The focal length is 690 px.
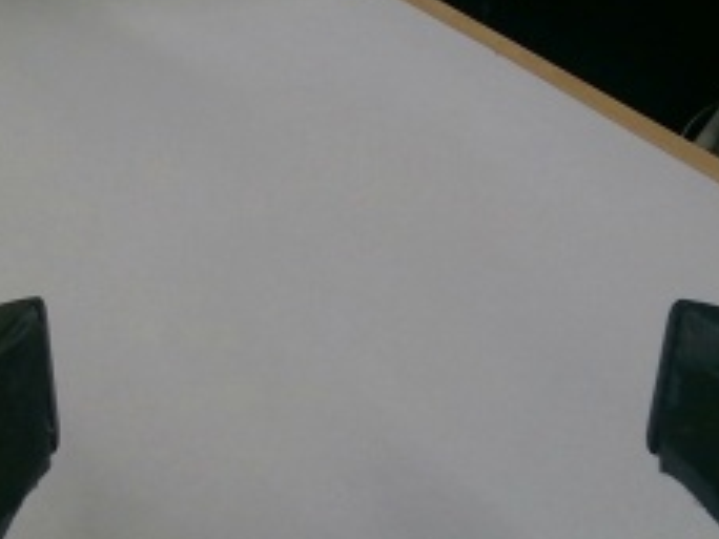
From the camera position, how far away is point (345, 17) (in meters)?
0.413

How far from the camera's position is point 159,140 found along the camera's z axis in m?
0.258

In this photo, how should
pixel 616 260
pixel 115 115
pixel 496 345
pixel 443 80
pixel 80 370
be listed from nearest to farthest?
pixel 80 370 → pixel 496 345 → pixel 115 115 → pixel 616 260 → pixel 443 80

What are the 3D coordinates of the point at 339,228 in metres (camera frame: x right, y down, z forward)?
(-0.008, -0.015, 0.252)

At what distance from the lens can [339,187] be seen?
0.892 feet

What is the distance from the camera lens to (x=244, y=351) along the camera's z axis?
0.636 ft

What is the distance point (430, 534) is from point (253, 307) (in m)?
0.082

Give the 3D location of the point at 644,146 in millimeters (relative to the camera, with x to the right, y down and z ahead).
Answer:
(158, -68, 400)

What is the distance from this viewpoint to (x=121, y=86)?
278 mm

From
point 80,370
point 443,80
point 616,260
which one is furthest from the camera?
point 443,80

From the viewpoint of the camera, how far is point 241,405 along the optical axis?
180mm

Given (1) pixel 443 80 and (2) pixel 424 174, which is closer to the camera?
(2) pixel 424 174

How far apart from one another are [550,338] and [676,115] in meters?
1.669

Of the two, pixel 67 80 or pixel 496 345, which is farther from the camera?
pixel 67 80

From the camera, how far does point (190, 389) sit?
0.178 metres

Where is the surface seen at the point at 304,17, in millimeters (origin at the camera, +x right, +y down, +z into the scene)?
(-32, -145, 394)

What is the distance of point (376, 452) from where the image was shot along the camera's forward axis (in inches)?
7.20

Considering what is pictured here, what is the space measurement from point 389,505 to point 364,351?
2.01 inches

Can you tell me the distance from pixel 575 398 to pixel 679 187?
196 mm

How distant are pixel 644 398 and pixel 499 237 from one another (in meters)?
0.081

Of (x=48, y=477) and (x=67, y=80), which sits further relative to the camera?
(x=67, y=80)

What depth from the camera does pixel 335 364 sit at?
0.202 metres
